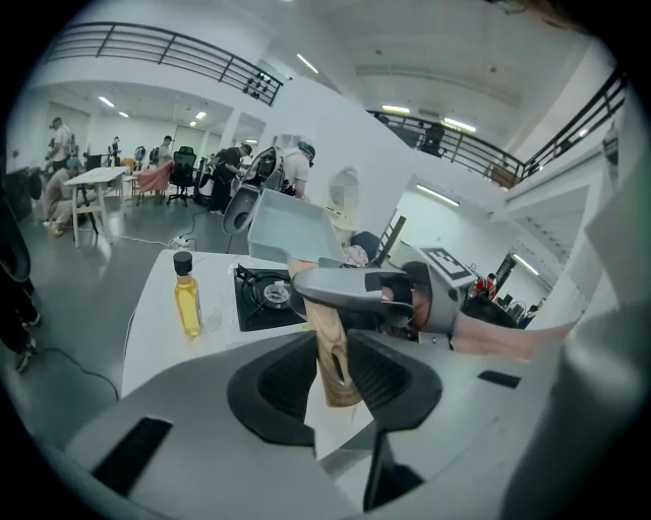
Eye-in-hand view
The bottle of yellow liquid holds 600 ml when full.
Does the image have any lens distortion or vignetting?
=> Yes, it has strong fisheye distortion and the corners are black.
Tell me how far into the scene point <246, 124> sits, measured from the camera. In feet, please.
=> approx. 10.2 ft
If I'm looking through this camera, how far away is point <310, 126> (feet)?
=> approx. 7.8 ft
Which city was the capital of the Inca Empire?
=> Cusco
Report the depth value at the stove seen at <268, 295>. In feet, please.
=> approx. 1.2 ft
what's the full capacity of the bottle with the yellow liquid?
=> 600 ml
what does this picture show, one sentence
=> A wide-angle wrist view of a gripper at a white table with a burner and a bottle, in a large indoor workspace with people in the background.
Check whether the distance from the camera to point <339, 141> is below 5.2 ft. (Y/N)
=> N
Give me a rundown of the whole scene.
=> A gripper is over a white table, with a wooden-looking handle between its black fingers. A bottle of yellow liquid and a black gas burner are on the table, with a pale bin behind them. Further back is a big white room with people, desks, office chairs and railings on an upper level.
